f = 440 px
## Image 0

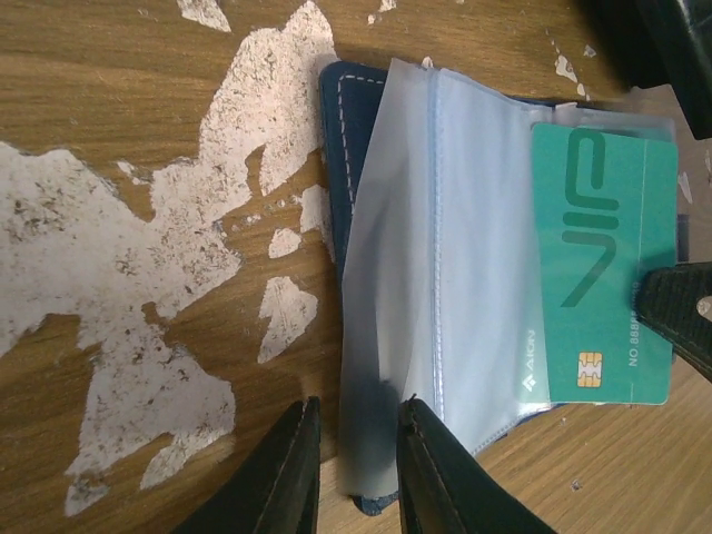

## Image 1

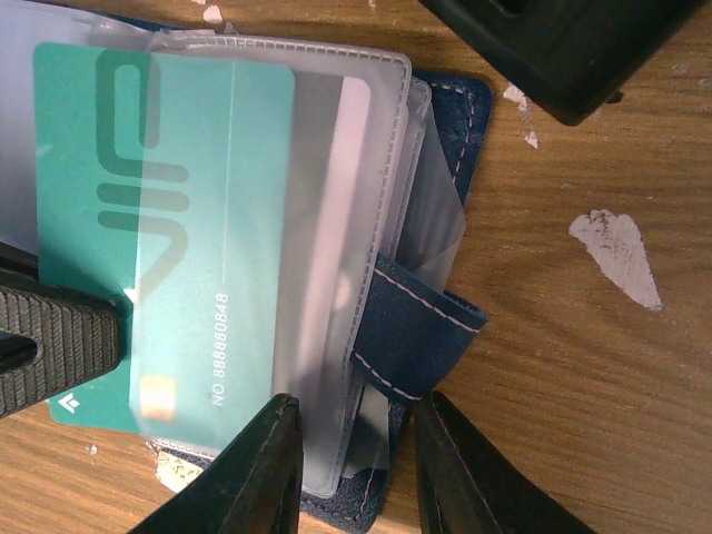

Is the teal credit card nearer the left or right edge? Left.
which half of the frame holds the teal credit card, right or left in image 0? Right.
